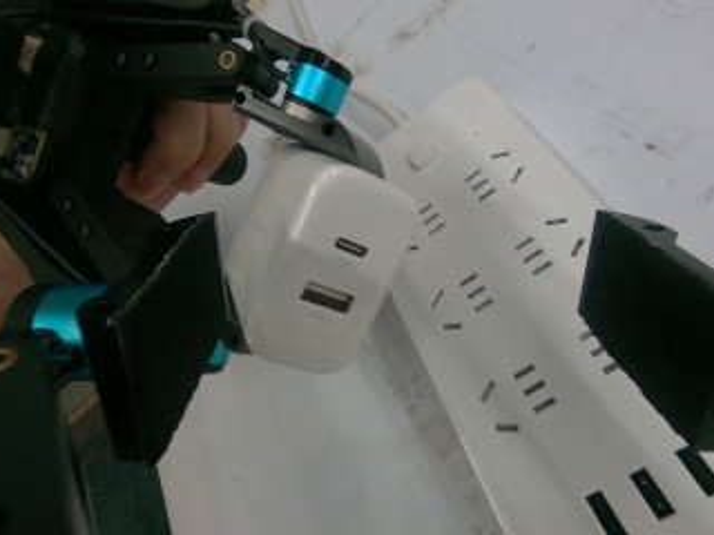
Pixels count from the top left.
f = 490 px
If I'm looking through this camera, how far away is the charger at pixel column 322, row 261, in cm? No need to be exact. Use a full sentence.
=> The charger at pixel column 322, row 261 has a depth from the camera of 11cm.
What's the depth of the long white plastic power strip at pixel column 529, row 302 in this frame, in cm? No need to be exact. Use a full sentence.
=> The camera sees the long white plastic power strip at pixel column 529, row 302 at a depth of 17cm.
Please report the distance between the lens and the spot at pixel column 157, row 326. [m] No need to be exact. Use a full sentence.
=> Along the camera's viewing axis, the spot at pixel column 157, row 326 is 0.08m out.
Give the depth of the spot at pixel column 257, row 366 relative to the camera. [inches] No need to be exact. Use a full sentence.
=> From the lens, the spot at pixel column 257, row 366 is about 11in away.
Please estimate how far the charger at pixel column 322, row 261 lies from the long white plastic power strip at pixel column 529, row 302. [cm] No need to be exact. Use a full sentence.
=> distance from the charger at pixel column 322, row 261 to the long white plastic power strip at pixel column 529, row 302 is roughly 10cm
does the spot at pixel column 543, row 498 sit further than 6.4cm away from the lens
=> yes
